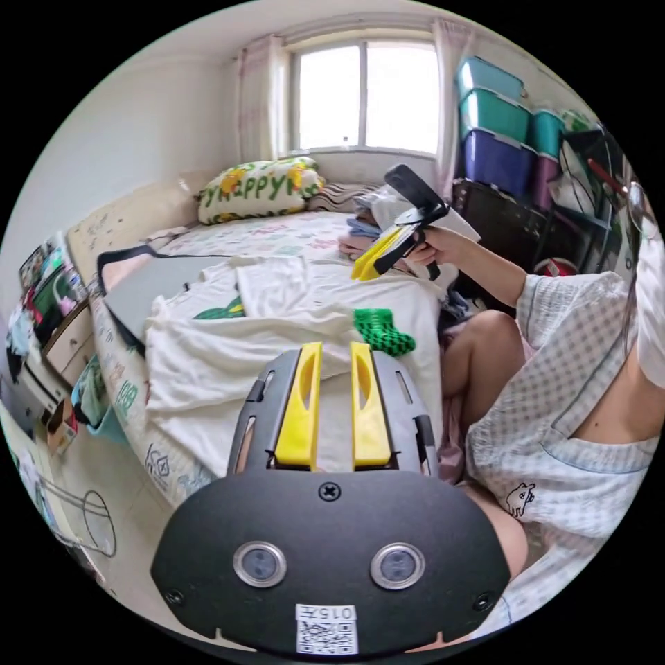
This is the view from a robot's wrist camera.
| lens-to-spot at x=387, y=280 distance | 20.2 inches |
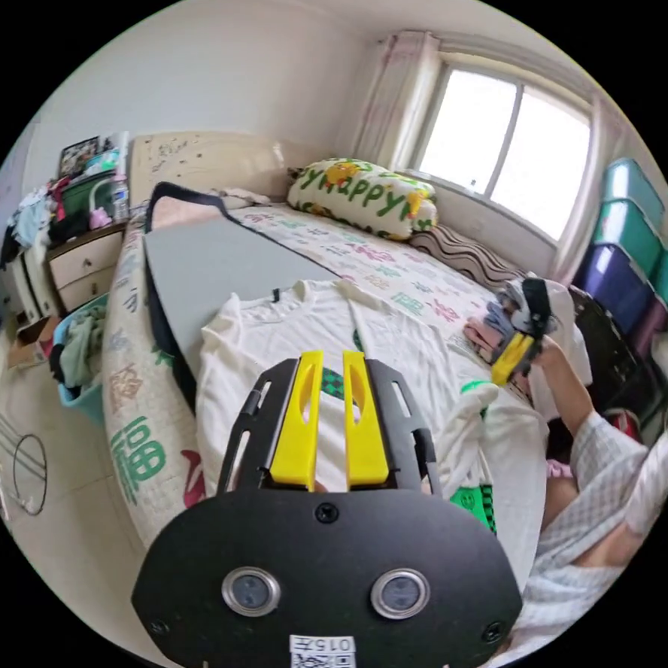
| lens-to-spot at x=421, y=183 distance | 49.4 inches |
